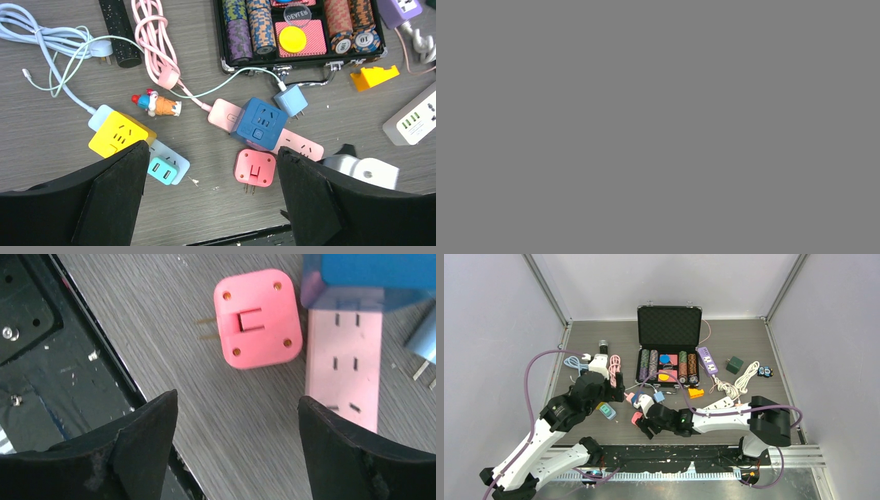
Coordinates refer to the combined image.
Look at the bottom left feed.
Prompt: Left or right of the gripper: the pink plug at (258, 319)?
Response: right

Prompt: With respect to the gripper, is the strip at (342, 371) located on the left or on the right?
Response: right

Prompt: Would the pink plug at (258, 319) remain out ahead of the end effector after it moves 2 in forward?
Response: yep

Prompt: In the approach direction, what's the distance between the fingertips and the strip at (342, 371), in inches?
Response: around 1.1 in

